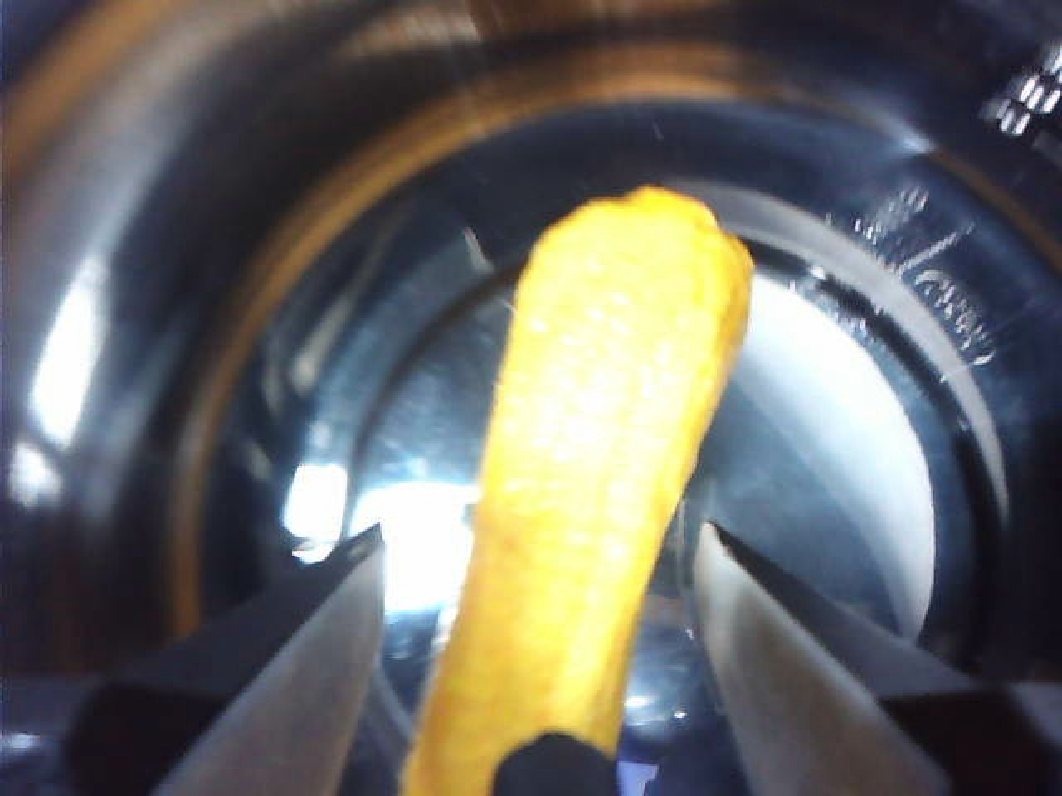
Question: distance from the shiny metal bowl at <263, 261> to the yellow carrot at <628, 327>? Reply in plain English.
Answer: roughly 7.8 centimeters

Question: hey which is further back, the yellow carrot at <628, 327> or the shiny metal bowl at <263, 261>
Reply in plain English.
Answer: The shiny metal bowl, I'd say.

